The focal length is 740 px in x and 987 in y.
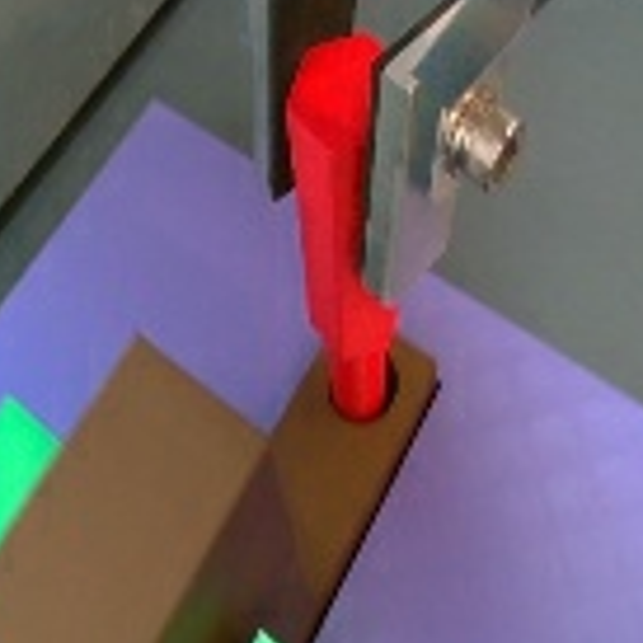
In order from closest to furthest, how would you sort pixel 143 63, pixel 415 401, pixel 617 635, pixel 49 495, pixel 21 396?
1. pixel 49 495
2. pixel 617 635
3. pixel 415 401
4. pixel 21 396
5. pixel 143 63

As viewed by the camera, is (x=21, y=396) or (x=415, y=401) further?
(x=21, y=396)

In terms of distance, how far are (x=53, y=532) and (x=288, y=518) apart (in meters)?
0.044

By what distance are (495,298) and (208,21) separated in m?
0.180

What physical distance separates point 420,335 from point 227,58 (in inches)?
7.15

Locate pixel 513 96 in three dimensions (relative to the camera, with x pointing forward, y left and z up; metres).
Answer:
(0.324, -0.084, 0.073)

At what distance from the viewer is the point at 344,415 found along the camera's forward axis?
0.198 metres

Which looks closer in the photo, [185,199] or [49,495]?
[49,495]

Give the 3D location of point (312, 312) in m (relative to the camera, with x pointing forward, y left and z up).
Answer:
(0.180, 0.002, 0.002)

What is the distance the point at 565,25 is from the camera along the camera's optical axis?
13.31 inches

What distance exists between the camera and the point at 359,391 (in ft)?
0.620

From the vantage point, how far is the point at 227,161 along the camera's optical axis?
25.3cm

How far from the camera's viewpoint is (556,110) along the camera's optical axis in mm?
318

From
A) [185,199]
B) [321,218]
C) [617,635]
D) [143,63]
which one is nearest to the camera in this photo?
[321,218]

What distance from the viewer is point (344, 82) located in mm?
142

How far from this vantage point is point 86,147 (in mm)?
338

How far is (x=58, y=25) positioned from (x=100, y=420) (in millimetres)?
255

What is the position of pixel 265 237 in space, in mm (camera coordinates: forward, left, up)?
(238, 18, 20)

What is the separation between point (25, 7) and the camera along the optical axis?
12.91 inches

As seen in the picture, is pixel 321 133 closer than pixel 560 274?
Yes

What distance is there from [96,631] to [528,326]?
204 mm

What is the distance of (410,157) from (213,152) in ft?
0.487

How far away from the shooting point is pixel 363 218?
148 millimetres
